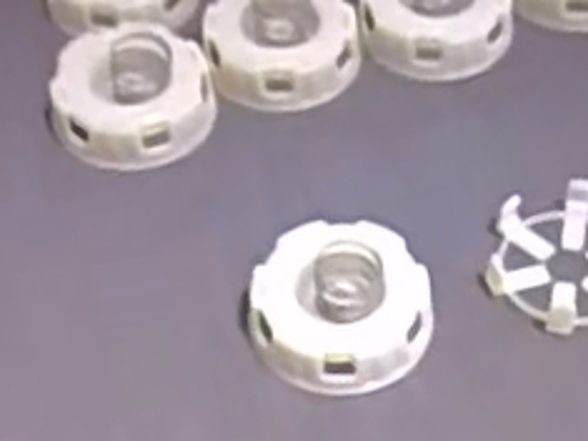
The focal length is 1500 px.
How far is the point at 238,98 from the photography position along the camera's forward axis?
1.961 feet

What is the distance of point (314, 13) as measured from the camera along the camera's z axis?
59.8 centimetres

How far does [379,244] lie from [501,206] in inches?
2.26

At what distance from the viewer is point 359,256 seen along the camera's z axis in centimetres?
52.0

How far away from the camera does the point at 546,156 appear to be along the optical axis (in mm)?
563

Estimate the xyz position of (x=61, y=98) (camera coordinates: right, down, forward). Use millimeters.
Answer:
(-89, -46, 583)

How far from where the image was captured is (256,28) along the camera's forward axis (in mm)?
607

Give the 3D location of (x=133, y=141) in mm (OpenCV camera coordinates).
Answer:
(-61, -30, 578)

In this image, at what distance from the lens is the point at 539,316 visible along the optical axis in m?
0.530

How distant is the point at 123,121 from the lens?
0.578 m

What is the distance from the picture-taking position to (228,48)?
600 millimetres

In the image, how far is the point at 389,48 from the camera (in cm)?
61.3

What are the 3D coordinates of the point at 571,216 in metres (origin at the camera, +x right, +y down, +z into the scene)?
(0.104, -0.001, 0.557)
